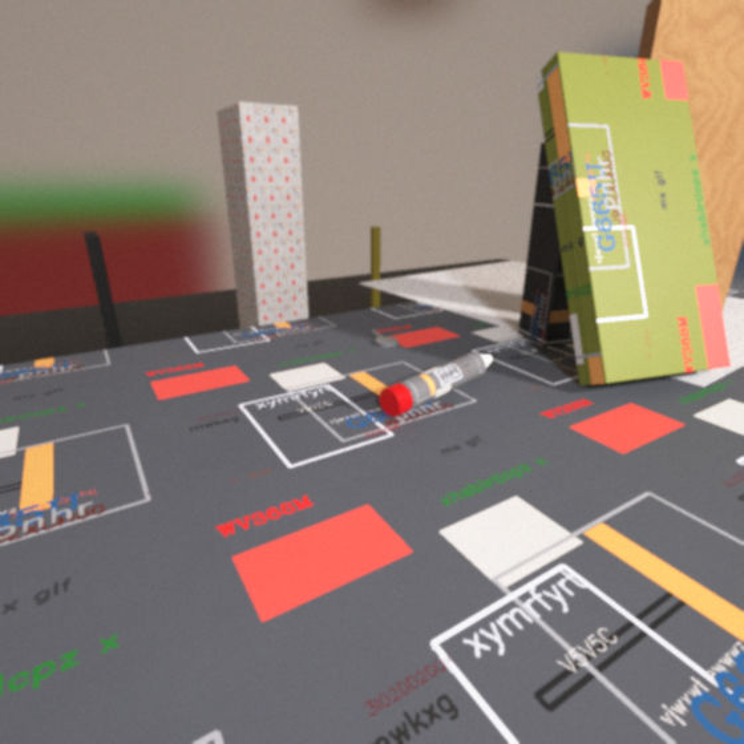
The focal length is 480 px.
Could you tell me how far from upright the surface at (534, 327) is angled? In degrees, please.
Roughly 0°.
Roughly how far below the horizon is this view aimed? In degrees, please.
Roughly 22°.
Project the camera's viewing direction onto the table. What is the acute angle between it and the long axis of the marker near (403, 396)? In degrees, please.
Roughly 45°.
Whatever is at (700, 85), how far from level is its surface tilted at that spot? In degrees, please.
Roughly 90°.
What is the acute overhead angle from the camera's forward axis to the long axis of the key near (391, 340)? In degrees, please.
Roughly 20°.
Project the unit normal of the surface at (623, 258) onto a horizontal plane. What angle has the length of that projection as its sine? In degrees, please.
Roughly 64°.
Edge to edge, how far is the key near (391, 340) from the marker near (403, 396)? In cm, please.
Roughly 8 centimetres.
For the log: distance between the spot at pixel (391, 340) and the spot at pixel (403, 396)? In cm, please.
Roughly 14 centimetres.
